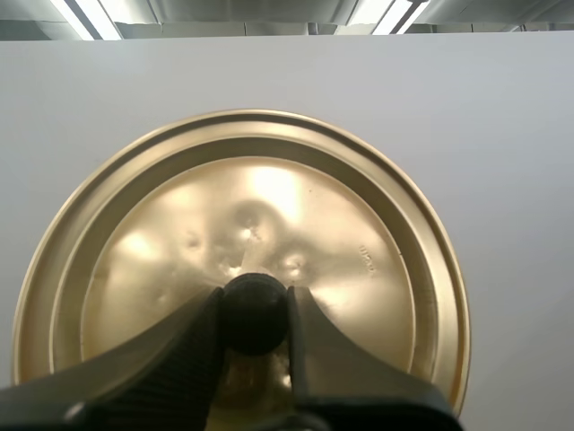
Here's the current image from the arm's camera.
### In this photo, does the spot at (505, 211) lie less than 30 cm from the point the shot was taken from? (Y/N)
N

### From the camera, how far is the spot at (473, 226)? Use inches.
17.6

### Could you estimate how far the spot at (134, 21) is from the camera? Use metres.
2.565

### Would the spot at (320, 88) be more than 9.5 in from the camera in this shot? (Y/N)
Y

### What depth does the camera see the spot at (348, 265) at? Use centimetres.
14.4

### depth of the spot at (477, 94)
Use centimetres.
44.4

